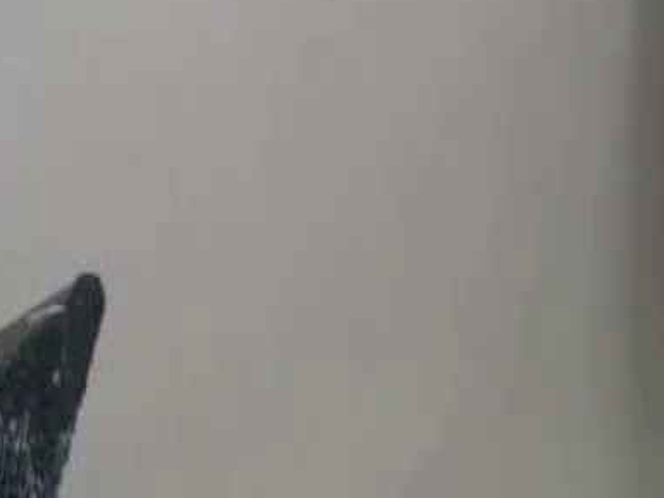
Operator: Need depth of the bare wall at pixel 240,21 from the camera. I need it in centimeters. Reply in plain English.
Robot: 47 cm from the camera.
Operator: Find the distance between point 616,69 and the camera. I need it in centimeters. Reply in plain English.
Robot: 46 cm.
Operator: What's the camera's distance to point 444,378? I need it in centimeters. Reply in plain English.
Robot: That's 52 cm.
